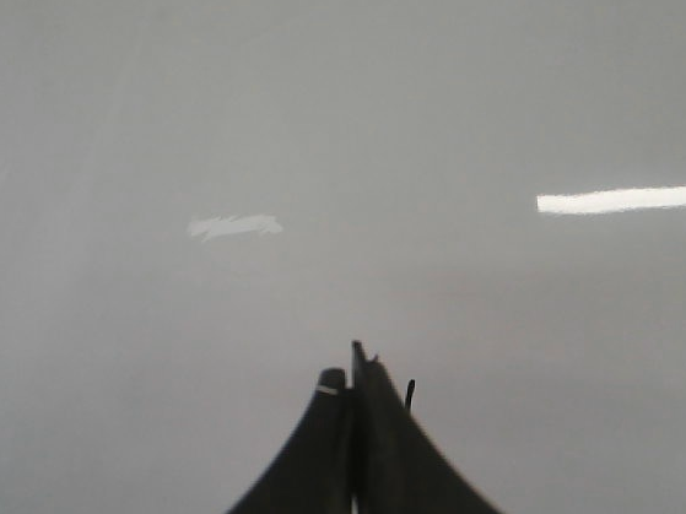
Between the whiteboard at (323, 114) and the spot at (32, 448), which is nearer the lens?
the whiteboard at (323, 114)
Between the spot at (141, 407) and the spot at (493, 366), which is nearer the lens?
the spot at (493, 366)
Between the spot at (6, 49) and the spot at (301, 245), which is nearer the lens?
the spot at (301, 245)
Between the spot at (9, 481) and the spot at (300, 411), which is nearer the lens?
the spot at (300, 411)
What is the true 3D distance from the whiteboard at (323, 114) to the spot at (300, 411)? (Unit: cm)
20 cm
